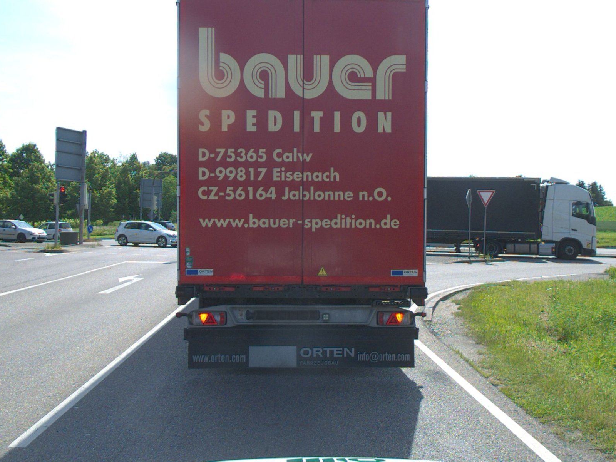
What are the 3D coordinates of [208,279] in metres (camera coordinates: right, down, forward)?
(-1.01, 0.46, 6.26)

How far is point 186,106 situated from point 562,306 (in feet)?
32.0

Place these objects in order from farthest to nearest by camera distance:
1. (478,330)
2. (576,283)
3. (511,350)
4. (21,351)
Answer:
(576,283) > (478,330) > (511,350) > (21,351)

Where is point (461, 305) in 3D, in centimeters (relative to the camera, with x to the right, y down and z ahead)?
(303, 140, 1227)

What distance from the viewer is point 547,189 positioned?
31897 mm

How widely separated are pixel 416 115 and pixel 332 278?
70.7 inches

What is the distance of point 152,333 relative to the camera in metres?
8.76

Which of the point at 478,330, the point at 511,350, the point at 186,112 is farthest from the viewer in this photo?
the point at 478,330

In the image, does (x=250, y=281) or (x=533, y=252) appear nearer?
(x=250, y=281)

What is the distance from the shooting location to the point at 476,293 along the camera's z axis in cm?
1504

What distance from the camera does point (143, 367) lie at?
6.24 m

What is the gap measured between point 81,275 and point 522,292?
12.1m

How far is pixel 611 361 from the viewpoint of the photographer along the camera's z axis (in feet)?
26.4

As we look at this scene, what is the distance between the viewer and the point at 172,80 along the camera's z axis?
6.02 m

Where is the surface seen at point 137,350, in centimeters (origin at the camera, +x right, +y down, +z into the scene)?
(-209, 140, 763)

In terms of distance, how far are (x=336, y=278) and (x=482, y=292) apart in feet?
32.3

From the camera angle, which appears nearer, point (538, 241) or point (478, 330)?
point (478, 330)

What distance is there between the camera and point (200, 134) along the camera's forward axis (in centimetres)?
624

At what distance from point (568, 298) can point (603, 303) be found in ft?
2.88

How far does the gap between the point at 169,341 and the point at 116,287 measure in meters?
7.03

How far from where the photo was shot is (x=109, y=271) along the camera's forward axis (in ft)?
63.2

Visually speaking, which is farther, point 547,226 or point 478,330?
point 547,226

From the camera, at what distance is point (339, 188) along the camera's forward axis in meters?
6.35
